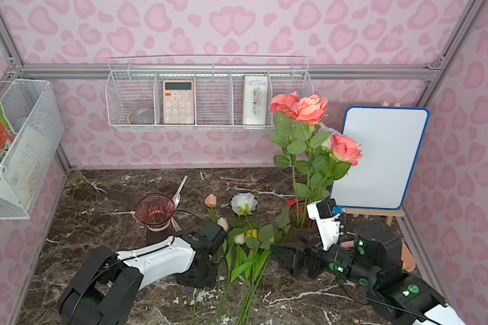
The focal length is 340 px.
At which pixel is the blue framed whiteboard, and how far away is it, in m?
(390, 139), 0.903 m
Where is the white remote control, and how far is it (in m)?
(255, 93), 0.938 m
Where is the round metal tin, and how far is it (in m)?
(141, 116), 0.950 m
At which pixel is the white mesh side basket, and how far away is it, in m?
(11, 190), 0.735 m
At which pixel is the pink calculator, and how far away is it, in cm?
(178, 95), 95.5 cm
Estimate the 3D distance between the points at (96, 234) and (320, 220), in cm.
70.6
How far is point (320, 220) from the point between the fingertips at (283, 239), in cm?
11.2
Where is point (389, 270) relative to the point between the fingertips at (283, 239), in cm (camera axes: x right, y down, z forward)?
13.9, 2.9, -17.0
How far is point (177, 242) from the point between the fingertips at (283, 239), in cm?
22.9
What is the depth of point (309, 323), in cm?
87.4
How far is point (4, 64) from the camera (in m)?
0.920
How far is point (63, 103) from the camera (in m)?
1.072
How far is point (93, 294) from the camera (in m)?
0.520
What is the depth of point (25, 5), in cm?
85.1
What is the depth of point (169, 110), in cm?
95.9
